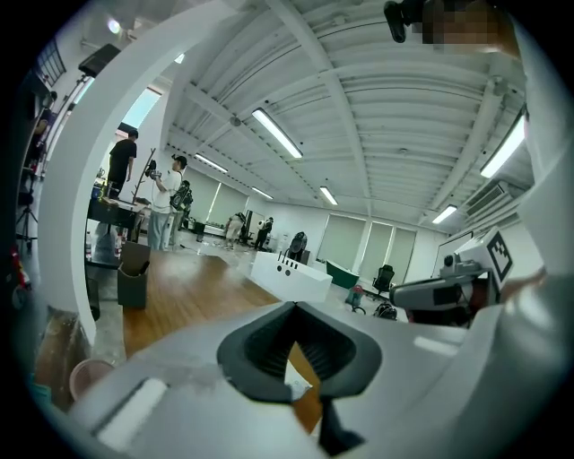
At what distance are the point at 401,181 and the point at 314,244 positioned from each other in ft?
10.423

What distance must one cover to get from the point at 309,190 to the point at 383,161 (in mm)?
2373

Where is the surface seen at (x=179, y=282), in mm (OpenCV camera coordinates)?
(-435, 196, 428)

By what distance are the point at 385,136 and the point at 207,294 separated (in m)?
2.595

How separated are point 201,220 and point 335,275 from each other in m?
4.843

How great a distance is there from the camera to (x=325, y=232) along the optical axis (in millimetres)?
4800

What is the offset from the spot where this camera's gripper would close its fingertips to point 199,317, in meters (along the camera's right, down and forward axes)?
(-0.271, 0.193, 0.201)

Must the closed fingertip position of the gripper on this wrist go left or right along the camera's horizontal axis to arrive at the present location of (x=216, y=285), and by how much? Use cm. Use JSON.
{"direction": "left", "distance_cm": 33.6}

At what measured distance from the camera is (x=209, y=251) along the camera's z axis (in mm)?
3135

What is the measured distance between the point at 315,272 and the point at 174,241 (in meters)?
3.099

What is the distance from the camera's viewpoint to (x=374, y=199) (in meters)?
3.277

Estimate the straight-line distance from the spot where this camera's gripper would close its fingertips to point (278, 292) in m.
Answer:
2.362

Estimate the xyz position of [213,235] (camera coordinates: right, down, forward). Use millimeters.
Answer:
(-2742, 80, 4414)

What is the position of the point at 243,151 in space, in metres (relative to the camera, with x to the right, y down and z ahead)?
(-1.221, -2.120, 3.114)

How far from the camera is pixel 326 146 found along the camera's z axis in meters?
2.206

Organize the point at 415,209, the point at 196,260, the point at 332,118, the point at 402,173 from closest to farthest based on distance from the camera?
the point at 196,260 → the point at 332,118 → the point at 402,173 → the point at 415,209

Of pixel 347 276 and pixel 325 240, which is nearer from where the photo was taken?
pixel 347 276

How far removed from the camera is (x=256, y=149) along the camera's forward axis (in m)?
2.875

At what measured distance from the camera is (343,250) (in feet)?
14.641

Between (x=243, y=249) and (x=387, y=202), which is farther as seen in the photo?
(x=243, y=249)

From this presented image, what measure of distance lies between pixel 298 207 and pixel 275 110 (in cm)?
343.5

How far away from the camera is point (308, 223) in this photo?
480.2cm

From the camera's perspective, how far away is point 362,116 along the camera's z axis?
1.330 meters

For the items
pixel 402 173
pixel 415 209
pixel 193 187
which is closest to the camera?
pixel 402 173

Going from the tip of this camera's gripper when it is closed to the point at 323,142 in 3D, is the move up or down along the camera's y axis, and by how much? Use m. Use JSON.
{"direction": "up", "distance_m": 1.676}

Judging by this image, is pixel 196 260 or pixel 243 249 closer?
pixel 196 260

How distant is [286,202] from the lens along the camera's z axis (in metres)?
4.836
